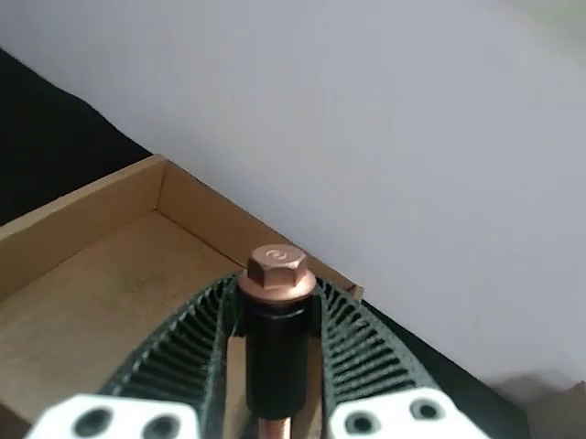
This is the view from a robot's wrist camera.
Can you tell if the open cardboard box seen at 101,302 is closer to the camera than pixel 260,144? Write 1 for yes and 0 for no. 1
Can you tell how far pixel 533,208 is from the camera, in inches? The depth is 9.9 inches.
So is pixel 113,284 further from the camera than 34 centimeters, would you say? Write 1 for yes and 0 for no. 0
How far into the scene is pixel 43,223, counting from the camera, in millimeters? Roughly 249 millimeters from the viewpoint.
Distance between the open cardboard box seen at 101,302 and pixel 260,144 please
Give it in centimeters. Estimated: 15.1 centimeters.
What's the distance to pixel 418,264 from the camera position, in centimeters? 29.8 centimeters, roughly.
